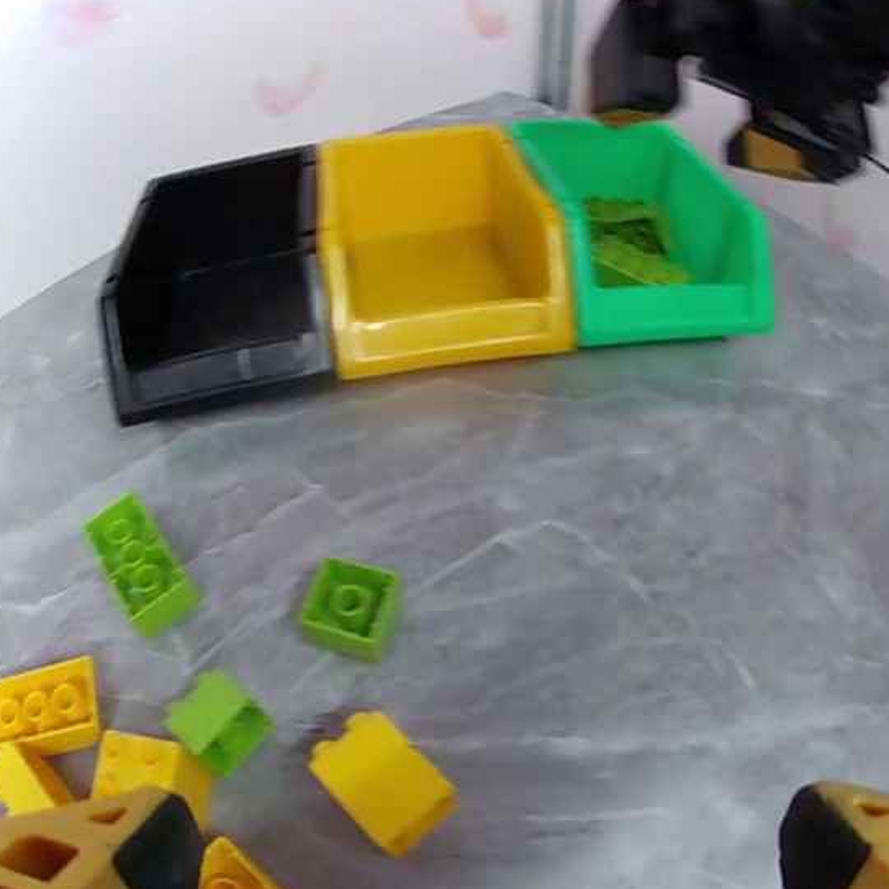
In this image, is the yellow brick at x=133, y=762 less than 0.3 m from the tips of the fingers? yes
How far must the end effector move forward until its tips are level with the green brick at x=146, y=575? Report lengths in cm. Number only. 16.6
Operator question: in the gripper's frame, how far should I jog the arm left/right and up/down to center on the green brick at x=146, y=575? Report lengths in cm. left: 15.3; down: 7.0
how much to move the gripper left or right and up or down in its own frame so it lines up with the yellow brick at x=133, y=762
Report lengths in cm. left: 12.8; down: 9.0
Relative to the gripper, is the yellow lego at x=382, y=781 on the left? yes
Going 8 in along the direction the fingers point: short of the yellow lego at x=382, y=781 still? no
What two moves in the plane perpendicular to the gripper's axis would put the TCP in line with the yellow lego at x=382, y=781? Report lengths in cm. left: 3.9; down: 9.6
